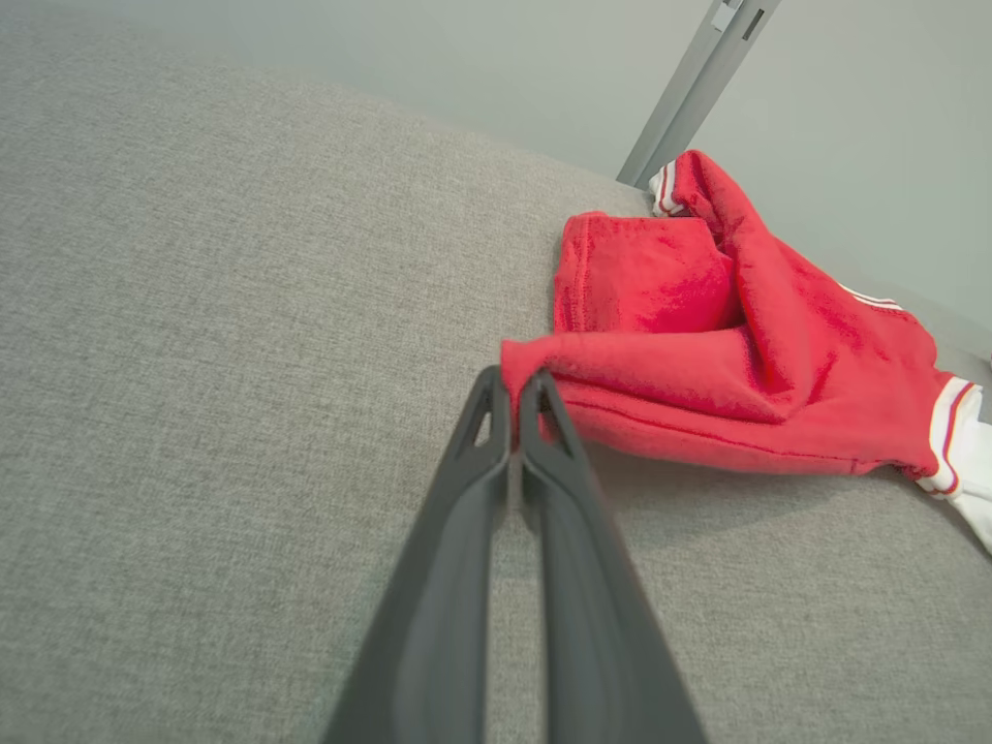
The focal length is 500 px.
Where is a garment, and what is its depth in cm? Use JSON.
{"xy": [775, 339], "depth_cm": 22.4}
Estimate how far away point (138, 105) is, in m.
0.256
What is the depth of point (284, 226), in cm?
22.8
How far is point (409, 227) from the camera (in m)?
0.258
